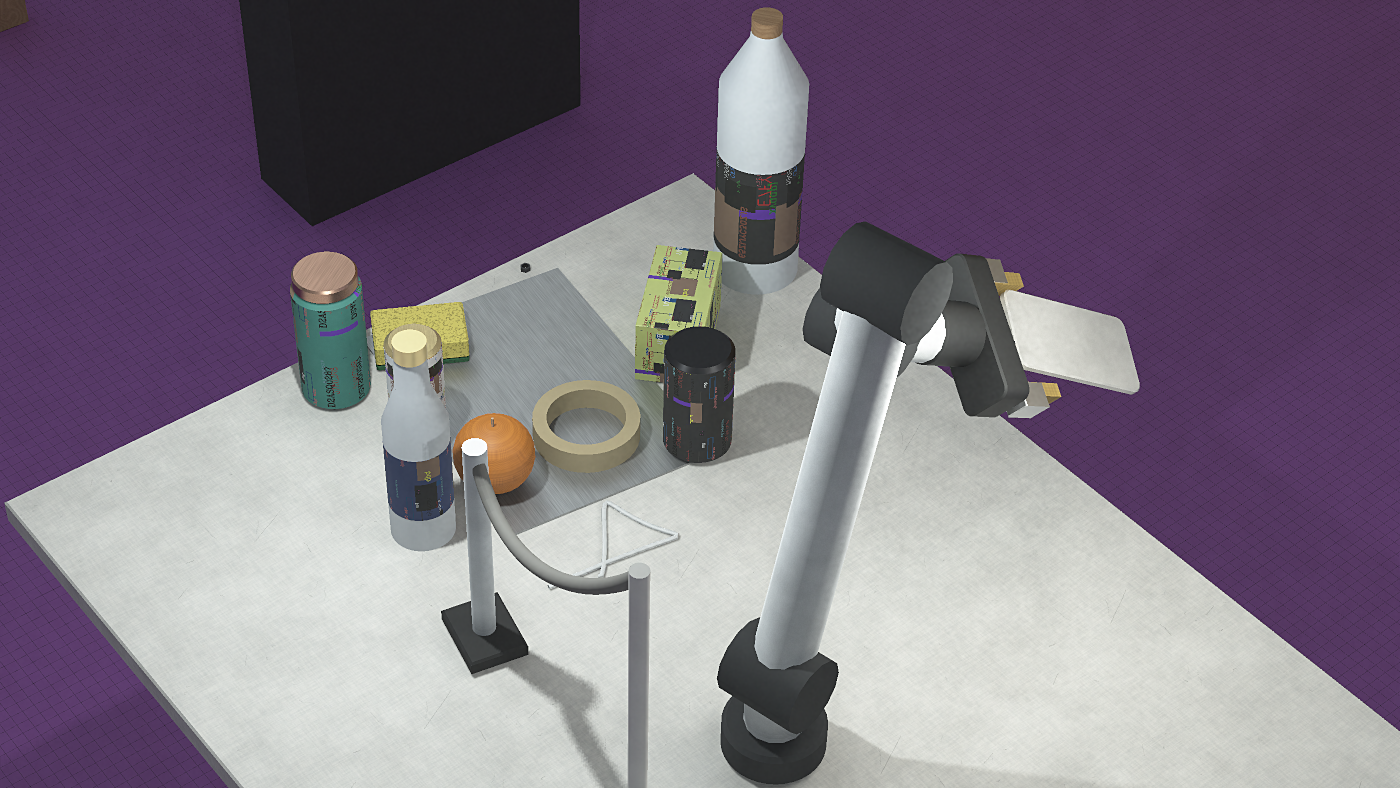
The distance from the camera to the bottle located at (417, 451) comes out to 7.2 ft.
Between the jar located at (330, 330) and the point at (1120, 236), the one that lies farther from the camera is the point at (1120, 236).
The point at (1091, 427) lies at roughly 12.0 ft from the camera.
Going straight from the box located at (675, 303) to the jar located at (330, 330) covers 1.1 ft.
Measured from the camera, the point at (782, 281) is 8.3 ft away.
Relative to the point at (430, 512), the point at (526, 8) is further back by 5.7 ft.
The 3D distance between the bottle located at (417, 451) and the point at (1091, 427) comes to 5.5 ft.
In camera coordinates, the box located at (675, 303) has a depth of 7.9 ft.
